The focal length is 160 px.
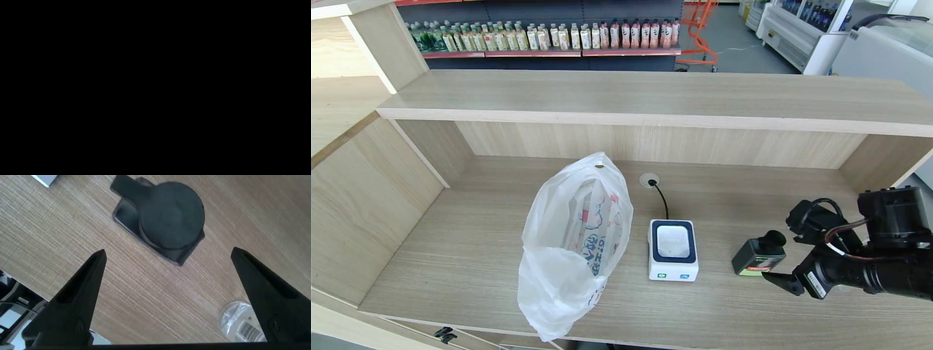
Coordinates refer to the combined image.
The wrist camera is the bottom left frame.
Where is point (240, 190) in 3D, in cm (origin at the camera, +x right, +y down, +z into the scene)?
(13.2, -11.0, 24.3)

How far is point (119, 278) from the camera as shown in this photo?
22.7 cm

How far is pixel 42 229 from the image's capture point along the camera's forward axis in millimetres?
202

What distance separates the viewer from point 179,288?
0.245 meters

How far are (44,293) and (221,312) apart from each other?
0.878ft

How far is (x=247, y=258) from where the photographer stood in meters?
0.104

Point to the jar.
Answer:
[162, 218]

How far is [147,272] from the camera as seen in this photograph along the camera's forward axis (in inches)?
9.18

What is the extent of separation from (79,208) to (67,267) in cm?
8.1

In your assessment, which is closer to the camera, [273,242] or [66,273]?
[66,273]

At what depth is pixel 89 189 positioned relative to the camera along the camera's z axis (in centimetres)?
20.6

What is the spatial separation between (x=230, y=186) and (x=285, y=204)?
10.3 cm

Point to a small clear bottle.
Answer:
[238, 320]

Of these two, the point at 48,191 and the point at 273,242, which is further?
the point at 273,242

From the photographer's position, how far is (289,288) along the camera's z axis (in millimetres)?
78

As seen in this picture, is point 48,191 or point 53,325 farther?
point 48,191

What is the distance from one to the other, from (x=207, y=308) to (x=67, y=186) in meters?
0.268

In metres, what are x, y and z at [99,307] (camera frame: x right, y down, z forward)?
(-0.080, 0.067, 0.227)

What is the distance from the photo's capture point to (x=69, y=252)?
0.211m
